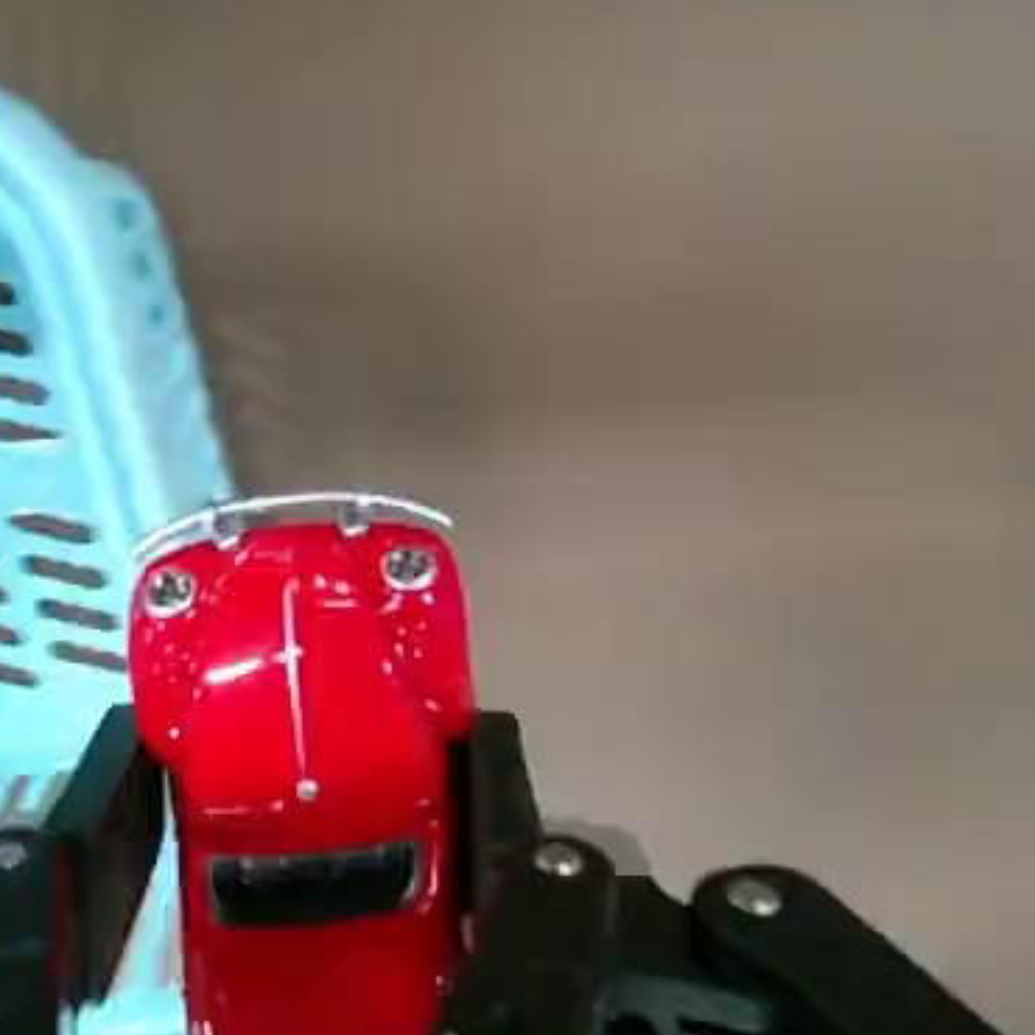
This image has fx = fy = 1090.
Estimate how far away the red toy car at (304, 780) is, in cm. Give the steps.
Actual size: about 3.3 cm
Edges: (172, 780), (448, 780)
Apparent size = 448 - 172 = 276 px
Distance from the camera = focal length * actual size / apparent size = 1090 * 3.3 / 276 = 13.0 cm
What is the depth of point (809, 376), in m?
0.438
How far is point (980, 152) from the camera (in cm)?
40.8
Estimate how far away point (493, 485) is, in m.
0.461
